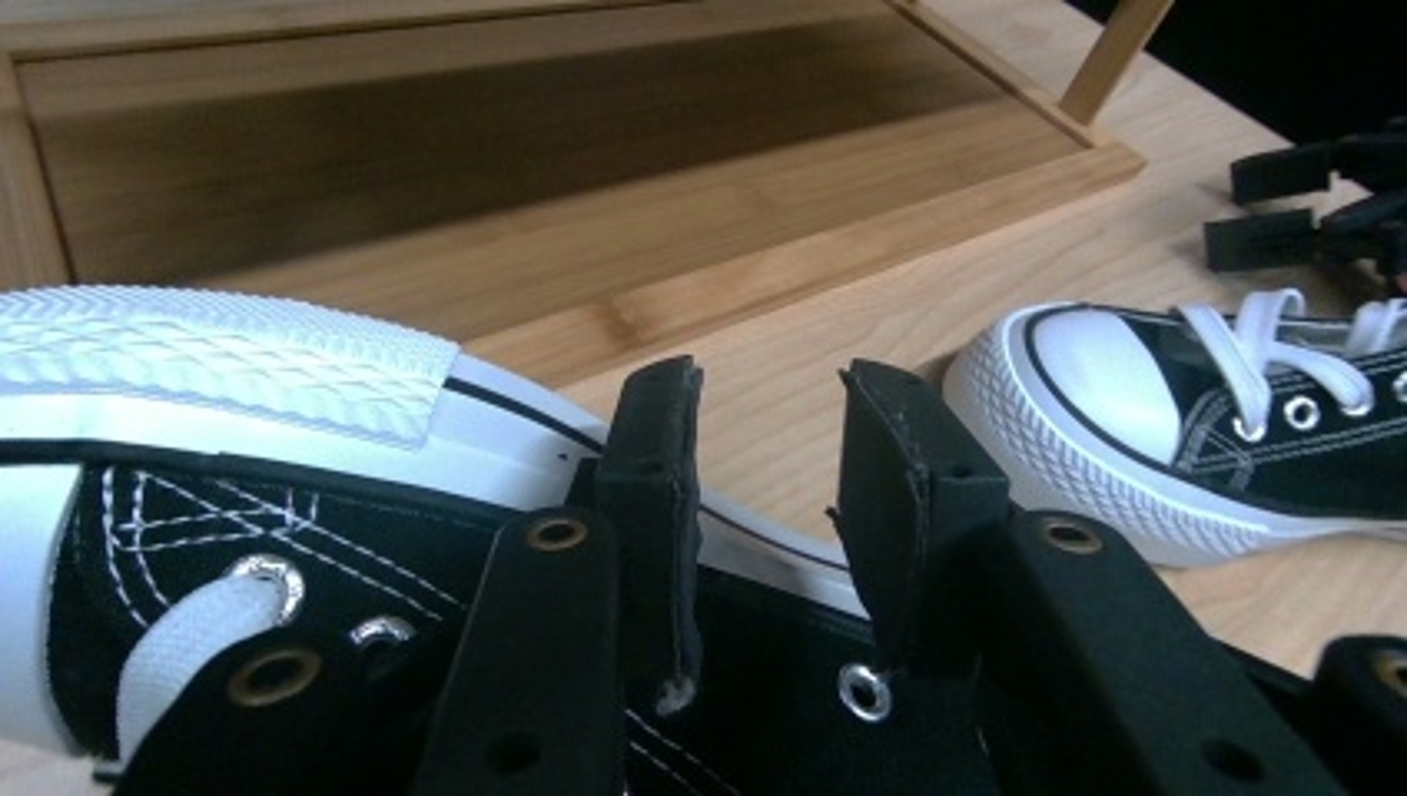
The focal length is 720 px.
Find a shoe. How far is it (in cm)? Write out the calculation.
Position in the image: (1199, 426)
Opposite edges: (1172, 314), (1189, 566)
Apparent size = √((1189 − 1172)² + (566 − 314)²) = 253 px
Actual size ≈ 7.6 cm
Depth = focal length × actual size ÷ apparent size = 720 × 7.6 ÷ 253 = 21.6 cm
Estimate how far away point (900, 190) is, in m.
0.319
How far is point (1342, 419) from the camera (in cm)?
20.2
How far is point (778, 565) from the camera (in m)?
0.113
